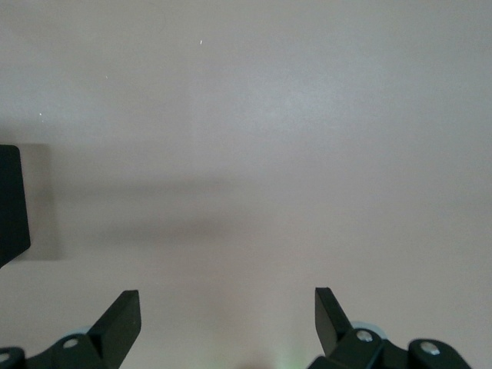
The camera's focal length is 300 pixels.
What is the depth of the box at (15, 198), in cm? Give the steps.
Real size ≈ 21.8 cm
Opposite edges: (15, 146), (15, 257)
Size in pixels = 257 − 146 = 111 px
Distance = focal length × real size ÷ size in pixels = 300 × 21.8 ÷ 111 = 58.9 cm
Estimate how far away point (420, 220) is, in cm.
63.2
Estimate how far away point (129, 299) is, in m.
0.137
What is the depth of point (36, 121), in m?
0.591
